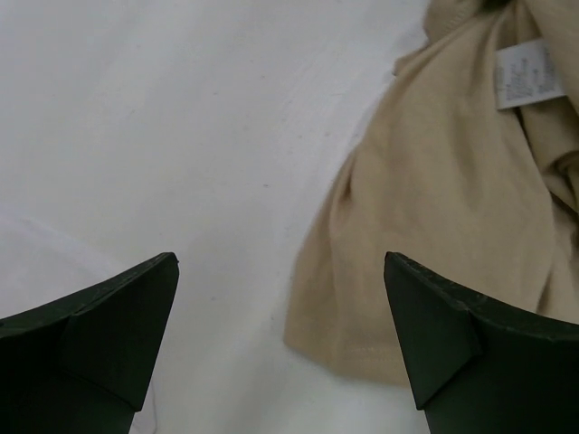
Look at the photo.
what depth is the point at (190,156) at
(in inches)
11.0 inches
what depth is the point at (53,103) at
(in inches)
13.2 inches
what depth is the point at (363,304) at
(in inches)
8.1 inches
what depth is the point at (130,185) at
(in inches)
11.4 inches
